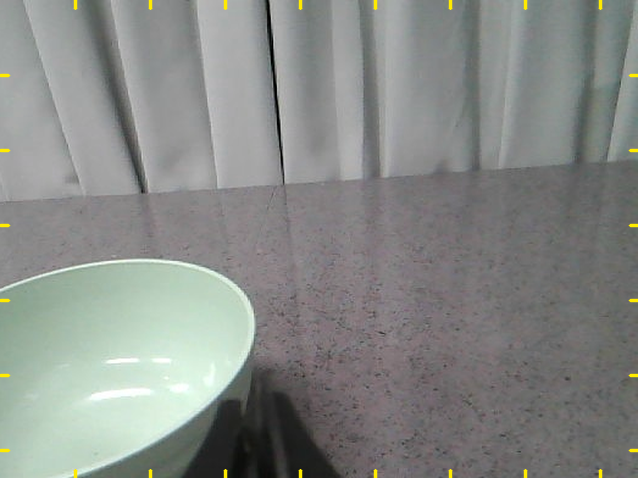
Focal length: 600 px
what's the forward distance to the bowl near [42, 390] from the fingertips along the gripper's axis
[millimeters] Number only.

243

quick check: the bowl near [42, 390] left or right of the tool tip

left

